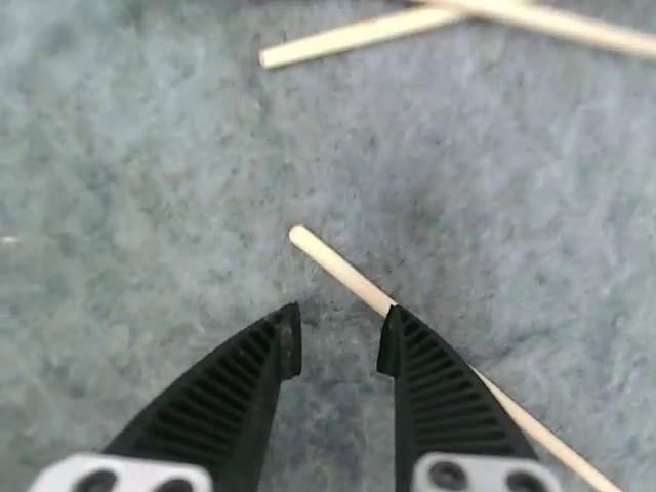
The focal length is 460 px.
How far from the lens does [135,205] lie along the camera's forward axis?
0.389 ft

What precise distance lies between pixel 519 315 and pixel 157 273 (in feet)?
0.396

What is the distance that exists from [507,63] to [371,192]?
6.7 centimetres

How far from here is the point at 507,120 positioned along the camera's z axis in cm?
15.9

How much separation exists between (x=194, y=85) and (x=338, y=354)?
0.086 m

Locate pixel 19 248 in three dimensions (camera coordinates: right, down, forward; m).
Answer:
(-0.076, 0.001, 0.110)

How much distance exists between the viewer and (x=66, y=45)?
0.111m

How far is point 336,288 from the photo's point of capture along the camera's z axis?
0.457 ft

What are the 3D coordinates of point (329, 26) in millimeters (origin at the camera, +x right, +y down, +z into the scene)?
(-2, -64, 134)

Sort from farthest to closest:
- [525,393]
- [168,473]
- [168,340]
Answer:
1. [525,393]
2. [168,340]
3. [168,473]

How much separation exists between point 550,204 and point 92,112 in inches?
5.82

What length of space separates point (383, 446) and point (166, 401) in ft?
0.262

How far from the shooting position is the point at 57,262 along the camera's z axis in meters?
0.113

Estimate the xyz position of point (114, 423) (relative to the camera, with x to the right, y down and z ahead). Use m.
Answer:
(-0.057, 0.046, 0.119)

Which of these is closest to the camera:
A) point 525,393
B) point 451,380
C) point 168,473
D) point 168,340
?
point 168,473

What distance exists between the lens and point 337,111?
13.7 centimetres

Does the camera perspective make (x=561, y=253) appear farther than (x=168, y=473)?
Yes

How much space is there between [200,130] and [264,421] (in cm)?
7.5

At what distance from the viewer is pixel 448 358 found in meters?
0.108

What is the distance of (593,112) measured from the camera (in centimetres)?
17.2

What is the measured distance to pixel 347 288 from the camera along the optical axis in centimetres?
14.1

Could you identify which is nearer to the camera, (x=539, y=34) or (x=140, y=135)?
(x=140, y=135)
